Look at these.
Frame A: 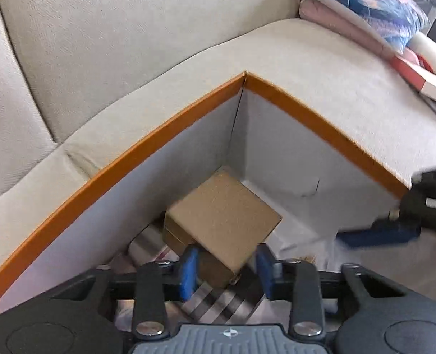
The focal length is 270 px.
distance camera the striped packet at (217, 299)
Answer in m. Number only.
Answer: 0.182
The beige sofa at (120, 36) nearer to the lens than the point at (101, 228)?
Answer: Nope.
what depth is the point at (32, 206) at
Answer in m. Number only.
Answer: 0.231
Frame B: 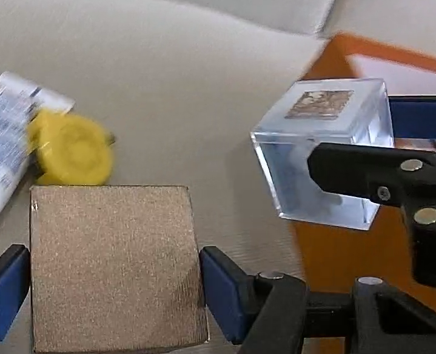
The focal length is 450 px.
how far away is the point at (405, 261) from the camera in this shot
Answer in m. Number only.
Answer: 0.226
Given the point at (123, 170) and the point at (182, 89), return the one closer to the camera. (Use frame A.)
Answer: point at (123, 170)
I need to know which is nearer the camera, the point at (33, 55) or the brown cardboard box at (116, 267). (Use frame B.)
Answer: brown cardboard box at (116, 267)
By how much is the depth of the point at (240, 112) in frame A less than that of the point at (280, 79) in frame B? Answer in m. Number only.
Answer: 0.227
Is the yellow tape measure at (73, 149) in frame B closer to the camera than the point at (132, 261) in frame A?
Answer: Nope.
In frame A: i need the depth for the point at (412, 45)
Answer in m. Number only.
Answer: 0.553
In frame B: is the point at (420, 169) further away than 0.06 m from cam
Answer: Yep.
